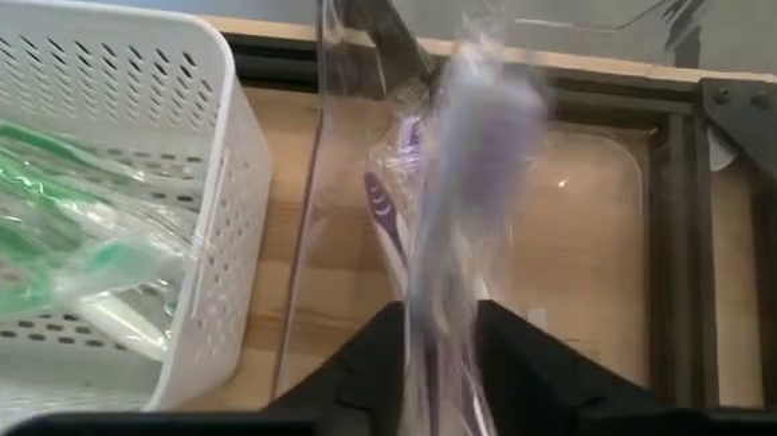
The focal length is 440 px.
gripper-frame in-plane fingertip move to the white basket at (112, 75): left: 14.3 cm / up: 5.8 cm
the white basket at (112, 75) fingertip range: 18.9 cm
